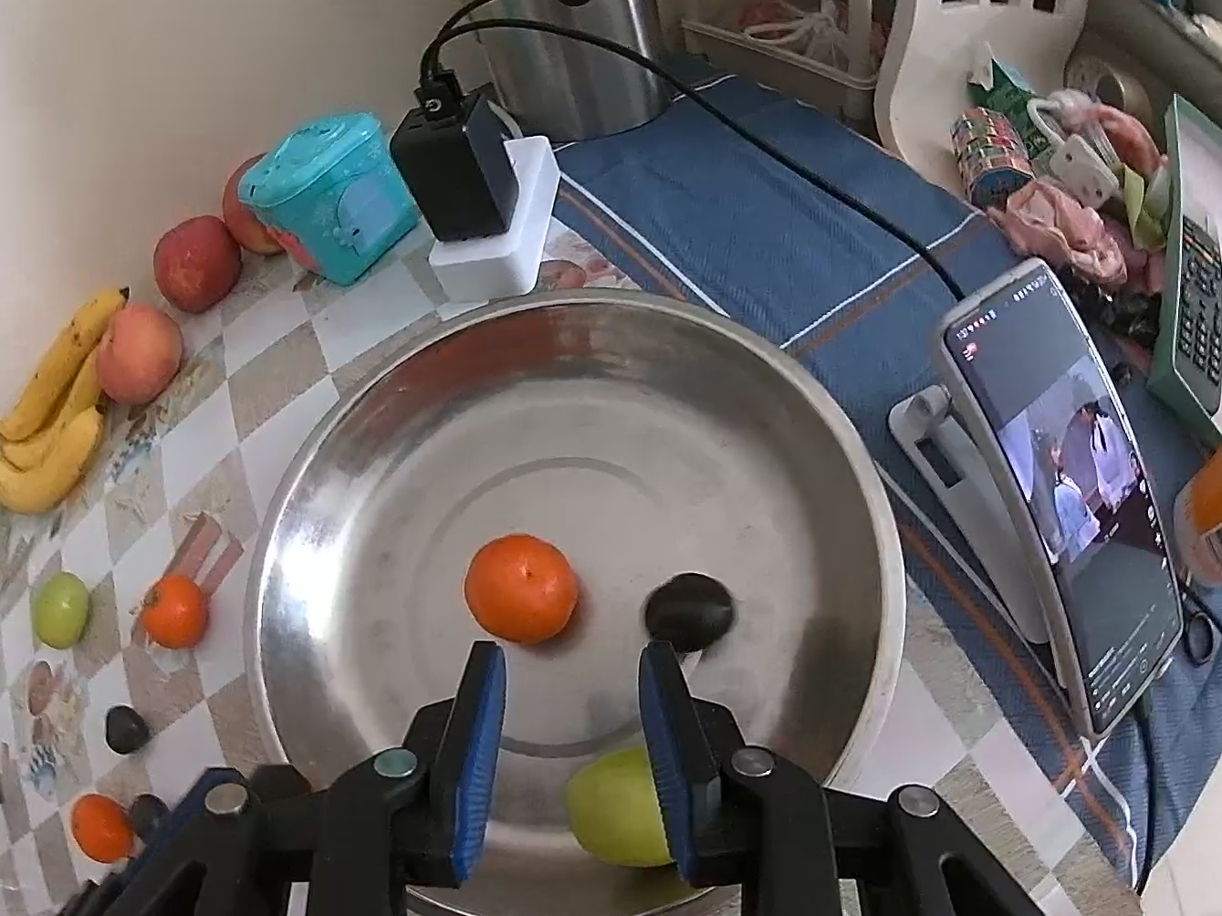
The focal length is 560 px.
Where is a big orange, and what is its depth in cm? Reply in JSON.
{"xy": [521, 589], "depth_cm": 17.4}
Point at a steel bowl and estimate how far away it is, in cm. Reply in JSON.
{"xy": [627, 429], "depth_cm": 22.1}
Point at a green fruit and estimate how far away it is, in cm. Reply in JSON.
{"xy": [612, 796], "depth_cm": 14.3}
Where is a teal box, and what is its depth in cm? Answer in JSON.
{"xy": [333, 198], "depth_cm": 25.4}
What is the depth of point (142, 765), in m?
0.216
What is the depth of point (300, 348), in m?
0.292
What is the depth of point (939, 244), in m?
0.226
